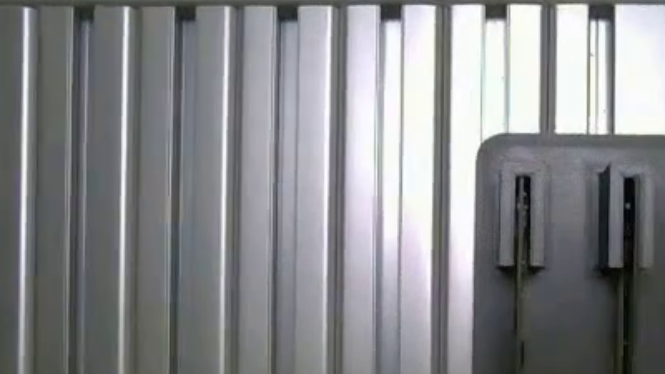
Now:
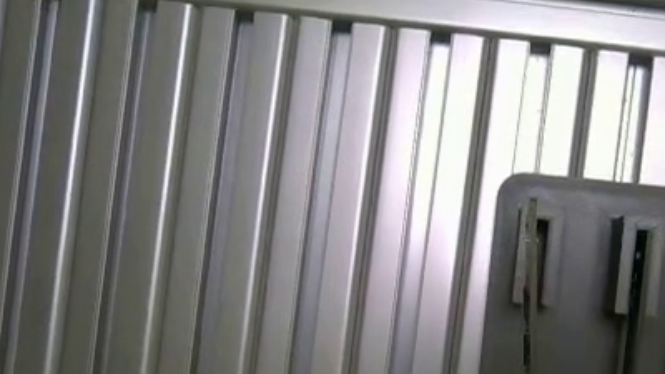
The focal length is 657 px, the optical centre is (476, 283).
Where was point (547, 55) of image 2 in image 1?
[504, 17]
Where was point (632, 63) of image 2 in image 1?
[593, 16]
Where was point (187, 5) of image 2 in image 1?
[124, 8]
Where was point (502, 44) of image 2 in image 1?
[456, 10]
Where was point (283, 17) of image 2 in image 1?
[226, 9]
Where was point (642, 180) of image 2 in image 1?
[618, 134]
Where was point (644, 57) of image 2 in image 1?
[604, 7]
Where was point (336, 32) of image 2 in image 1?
[282, 18]
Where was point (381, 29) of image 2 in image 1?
[328, 9]
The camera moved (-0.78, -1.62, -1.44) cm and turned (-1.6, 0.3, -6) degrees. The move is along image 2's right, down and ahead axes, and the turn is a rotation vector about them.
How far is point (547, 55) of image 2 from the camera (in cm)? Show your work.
In image 1: (504, 17)
Lens distortion: small
With the camera's turn undone = (504, 17) rotated by (1.6, -0.3, 6) degrees = (530, 0)
Disparity in y = 0 - 55 = -55 px
Pixels from centre = 0 - 283 = -283 px
Depth = (focal length * move down - pixels from centre * move ahead) / disparity = (657 * (-1.62) - (-283) * (-1.44)) / (-55) = (-1064.34 - 407.52) / (-55) = -1471.86 / (-55) = 26.8 cm
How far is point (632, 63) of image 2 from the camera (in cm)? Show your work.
In image 1: (593, 16)
Lens distortion: small
With the camera's turn undone = (593, 16) rotated by (1.6, -0.3, 6) degrees = (619, 8)
Disparity in y = 8 - 63 = -55 px
Pixels from centre = 8 - 283 = -275 px
Depth = (focal length * move down - pixels from centre * move ahead) / disparity = (657 * (-1.62) - (-275) * (-1.44)) / (-55) = (-1064.34 - 396) / (-55) = -1460.34 / (-55) = 26.6 cm
